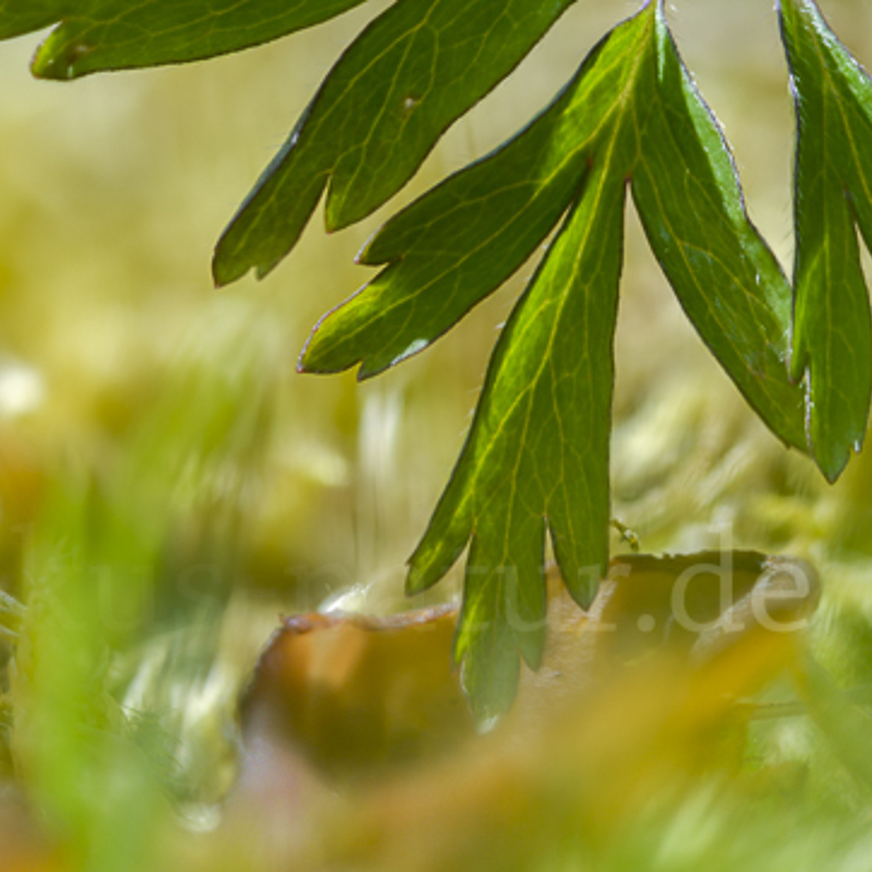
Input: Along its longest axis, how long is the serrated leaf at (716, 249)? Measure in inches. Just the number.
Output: 0.9
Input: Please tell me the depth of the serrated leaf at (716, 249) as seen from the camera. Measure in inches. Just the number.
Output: 4.0
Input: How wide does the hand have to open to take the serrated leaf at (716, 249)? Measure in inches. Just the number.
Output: 0.2
